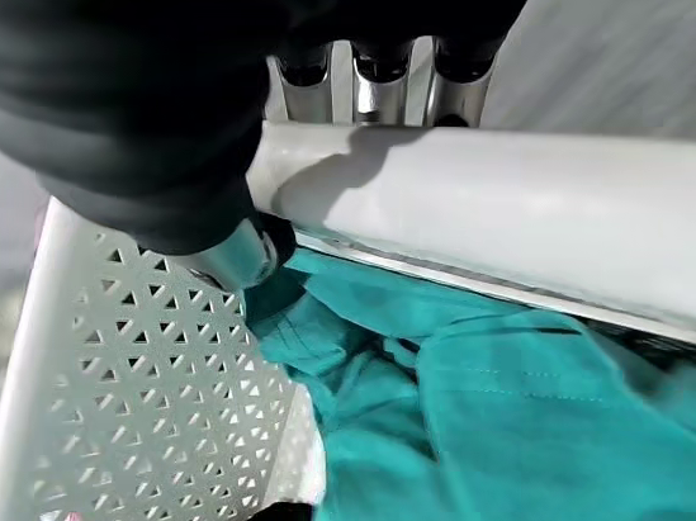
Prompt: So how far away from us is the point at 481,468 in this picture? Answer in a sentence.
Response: The depth is 12.6 cm.

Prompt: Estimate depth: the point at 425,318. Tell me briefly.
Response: Around 13.7 cm.

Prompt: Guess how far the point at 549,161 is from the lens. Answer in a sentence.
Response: That's 6.9 cm.

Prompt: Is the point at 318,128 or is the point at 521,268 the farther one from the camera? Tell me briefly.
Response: The point at 318,128, by depth.

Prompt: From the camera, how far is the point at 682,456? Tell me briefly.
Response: Depth: 10.6 cm.

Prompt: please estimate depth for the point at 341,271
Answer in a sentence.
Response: That's 14.4 cm.

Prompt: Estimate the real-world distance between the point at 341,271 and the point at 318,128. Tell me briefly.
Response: Roughly 5.9 cm in a straight line.

